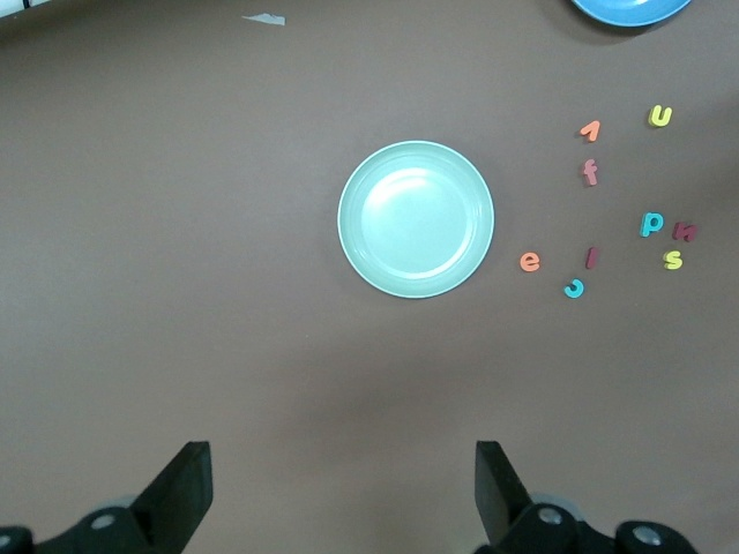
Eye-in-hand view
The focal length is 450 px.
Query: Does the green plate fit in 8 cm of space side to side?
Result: No
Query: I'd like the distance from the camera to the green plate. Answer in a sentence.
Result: As far as I can tell, the green plate is 58.4 cm from the camera.
